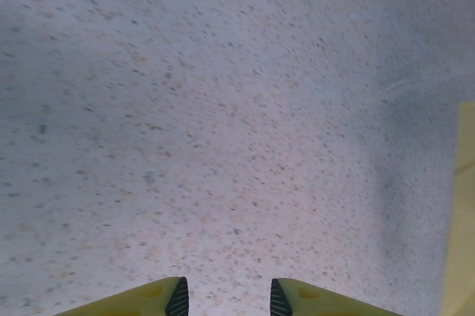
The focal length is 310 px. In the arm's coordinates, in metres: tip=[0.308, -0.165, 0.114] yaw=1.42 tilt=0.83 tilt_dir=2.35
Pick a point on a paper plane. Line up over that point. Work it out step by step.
Paper plane: at (459, 221)
Going straight down, the gripper lands at: (134, 261)
Error right in the picture ≈ 0.225 m
Error up in the picture ≈ 0.026 m
Picture right, in the arm's axes = (cos(yaw), sin(yaw)) = (cos(1.42), sin(1.42)) = (0.150, 0.989)
Picture up, in the arm's axes = (-sin(yaw), cos(yaw)) = (-0.989, 0.150)
Move = error right × picture right + error up × picture up = 0.225 × (0.150, 0.989) + 0.026 × (-0.989, 0.150) = (0.008, 0.226) m
Goal = tip + move = (0.308, -0.165) + (0.008, 0.226) = (0.316, 0.061) m
Distance to move = √(0.008² + 0.226²) = 0.226 m
Lined up already (within 0.02 m)? 0.226 ≥ 0.02, so no
